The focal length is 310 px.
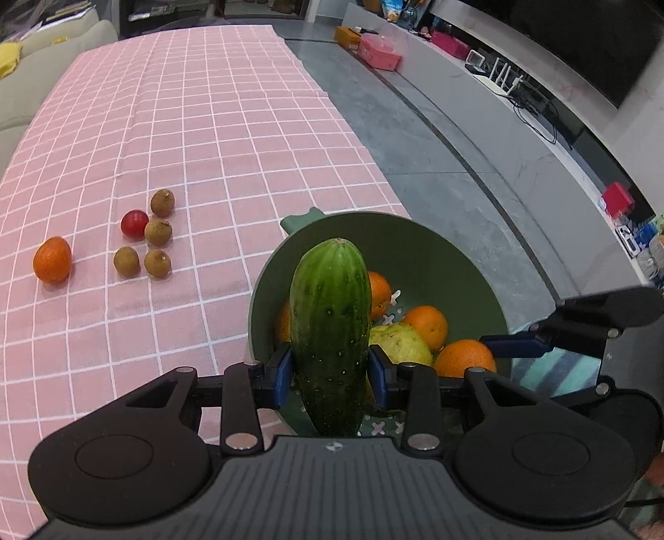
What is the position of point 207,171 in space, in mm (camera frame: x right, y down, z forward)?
(-150, -126, 333)

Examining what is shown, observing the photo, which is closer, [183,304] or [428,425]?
[428,425]

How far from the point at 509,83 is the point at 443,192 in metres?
0.876

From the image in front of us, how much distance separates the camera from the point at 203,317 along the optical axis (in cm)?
24.7

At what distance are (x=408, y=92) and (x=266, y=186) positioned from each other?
5.356 feet

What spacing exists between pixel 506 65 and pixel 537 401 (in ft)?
5.923

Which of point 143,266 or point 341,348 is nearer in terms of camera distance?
point 341,348

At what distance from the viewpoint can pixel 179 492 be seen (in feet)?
0.135

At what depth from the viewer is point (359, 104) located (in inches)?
51.41

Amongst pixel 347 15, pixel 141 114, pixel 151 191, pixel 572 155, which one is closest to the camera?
pixel 151 191

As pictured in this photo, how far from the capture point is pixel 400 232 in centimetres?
25.5

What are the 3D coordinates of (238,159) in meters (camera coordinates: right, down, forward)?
(-0.118, -0.147, 0.354)

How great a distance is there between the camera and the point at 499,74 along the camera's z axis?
47.92 inches

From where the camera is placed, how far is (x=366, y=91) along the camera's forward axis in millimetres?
1408

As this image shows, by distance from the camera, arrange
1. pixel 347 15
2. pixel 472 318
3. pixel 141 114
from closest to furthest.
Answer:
1. pixel 472 318
2. pixel 141 114
3. pixel 347 15

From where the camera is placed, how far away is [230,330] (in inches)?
9.77

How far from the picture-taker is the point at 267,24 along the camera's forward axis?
1.863 m

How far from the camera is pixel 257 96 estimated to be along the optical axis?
444mm

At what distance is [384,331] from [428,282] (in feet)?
0.267

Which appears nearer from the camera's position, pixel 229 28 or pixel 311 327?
pixel 311 327

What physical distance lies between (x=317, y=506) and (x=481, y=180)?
1422 millimetres

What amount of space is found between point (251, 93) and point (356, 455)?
0.543 m

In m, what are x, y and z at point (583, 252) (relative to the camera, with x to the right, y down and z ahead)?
(1.052, -0.103, 0.982)
